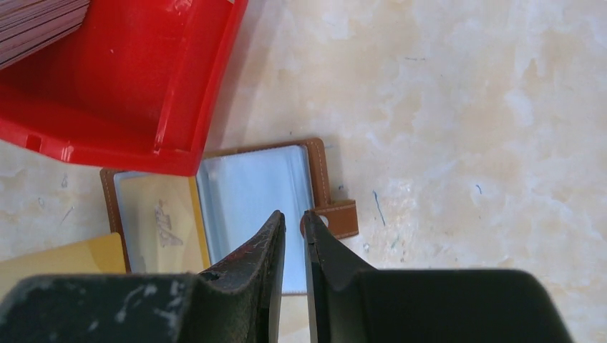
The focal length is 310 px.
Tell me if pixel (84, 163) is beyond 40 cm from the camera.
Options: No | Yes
No
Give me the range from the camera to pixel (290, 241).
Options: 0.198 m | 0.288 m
0.198 m
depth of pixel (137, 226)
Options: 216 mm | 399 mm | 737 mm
216 mm
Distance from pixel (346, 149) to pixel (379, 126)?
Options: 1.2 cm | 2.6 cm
2.6 cm
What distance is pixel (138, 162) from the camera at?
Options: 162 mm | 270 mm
162 mm
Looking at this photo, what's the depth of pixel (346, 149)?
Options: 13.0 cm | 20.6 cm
20.6 cm
